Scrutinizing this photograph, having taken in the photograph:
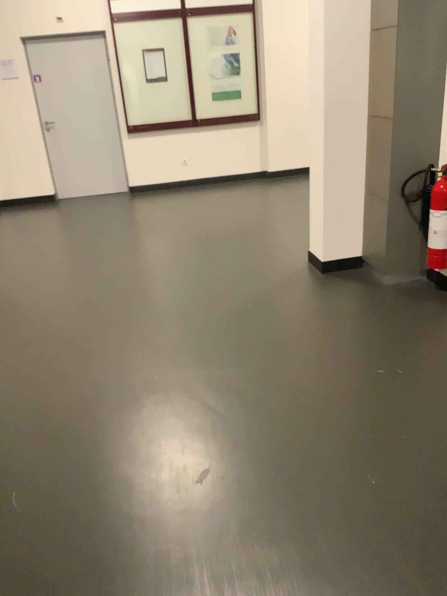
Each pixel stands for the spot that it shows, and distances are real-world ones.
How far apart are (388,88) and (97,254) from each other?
2.73m

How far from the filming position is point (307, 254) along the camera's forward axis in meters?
4.10

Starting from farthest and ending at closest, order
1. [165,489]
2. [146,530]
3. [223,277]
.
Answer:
[223,277] > [165,489] > [146,530]

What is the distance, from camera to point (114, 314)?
3328mm

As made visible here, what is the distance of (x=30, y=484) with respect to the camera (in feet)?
6.41

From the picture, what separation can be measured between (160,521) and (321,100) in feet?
9.17

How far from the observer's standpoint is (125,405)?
2.39m

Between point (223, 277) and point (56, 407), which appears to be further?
point (223, 277)

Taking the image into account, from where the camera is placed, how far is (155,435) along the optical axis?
2.17m

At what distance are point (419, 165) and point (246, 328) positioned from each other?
4.91 ft

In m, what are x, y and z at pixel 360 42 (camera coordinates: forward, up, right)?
(3.09, 1.55, 0.86)

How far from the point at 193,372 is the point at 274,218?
2733 millimetres

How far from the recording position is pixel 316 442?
2047 millimetres

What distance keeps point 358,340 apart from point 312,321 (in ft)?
1.09

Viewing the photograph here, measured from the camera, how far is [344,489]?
1812mm

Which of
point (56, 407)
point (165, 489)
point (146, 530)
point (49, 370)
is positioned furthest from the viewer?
point (49, 370)

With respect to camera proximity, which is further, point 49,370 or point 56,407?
point 49,370

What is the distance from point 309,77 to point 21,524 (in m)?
3.14

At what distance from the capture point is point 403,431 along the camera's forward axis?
2062 mm

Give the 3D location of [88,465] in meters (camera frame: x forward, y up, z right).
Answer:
(2.02, -0.71, -0.54)

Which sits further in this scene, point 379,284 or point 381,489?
point 379,284

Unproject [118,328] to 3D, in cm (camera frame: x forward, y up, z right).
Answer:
(314, -23, -65)

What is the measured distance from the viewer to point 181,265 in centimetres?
403
